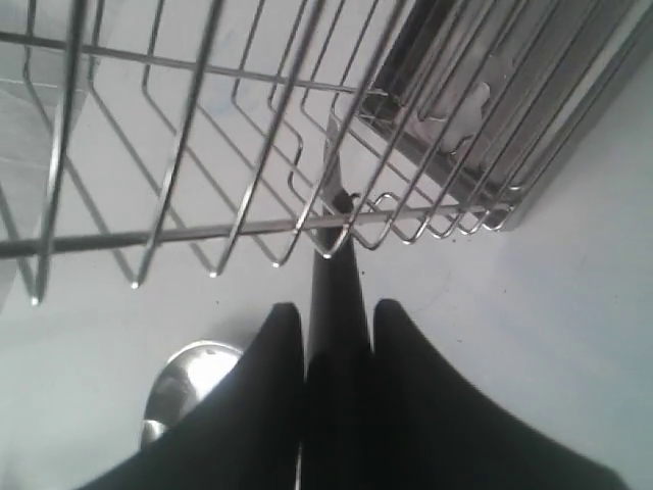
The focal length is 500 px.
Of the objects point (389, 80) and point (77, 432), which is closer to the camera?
point (389, 80)

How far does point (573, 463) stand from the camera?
5.9cm

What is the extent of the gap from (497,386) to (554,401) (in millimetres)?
24

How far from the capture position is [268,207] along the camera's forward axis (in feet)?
1.111

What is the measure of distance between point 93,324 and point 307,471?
0.503 m

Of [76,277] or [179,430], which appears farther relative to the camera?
[76,277]

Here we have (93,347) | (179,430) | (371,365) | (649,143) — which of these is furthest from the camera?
(93,347)

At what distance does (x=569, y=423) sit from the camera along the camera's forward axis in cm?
20.0

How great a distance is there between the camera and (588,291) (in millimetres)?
198

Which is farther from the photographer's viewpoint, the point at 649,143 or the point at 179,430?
the point at 649,143

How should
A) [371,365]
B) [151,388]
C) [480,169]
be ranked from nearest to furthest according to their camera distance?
[371,365], [480,169], [151,388]

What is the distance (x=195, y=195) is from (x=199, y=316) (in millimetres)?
96

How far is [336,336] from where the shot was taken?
0.365 feet

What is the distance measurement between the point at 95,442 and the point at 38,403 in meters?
0.175

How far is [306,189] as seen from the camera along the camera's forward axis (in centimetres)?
31.6

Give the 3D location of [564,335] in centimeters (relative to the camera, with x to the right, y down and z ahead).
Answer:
(9.6, 4.5, 20.3)

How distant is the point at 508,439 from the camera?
6.5cm

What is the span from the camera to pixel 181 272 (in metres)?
0.410

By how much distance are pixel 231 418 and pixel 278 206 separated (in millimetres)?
263

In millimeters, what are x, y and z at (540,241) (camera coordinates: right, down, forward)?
(90, 8, 212)

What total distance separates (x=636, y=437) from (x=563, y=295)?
0.055m

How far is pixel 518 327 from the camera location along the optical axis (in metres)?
0.216

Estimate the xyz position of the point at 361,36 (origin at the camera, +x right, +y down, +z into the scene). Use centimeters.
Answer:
(2.0, -10.4, 28.2)
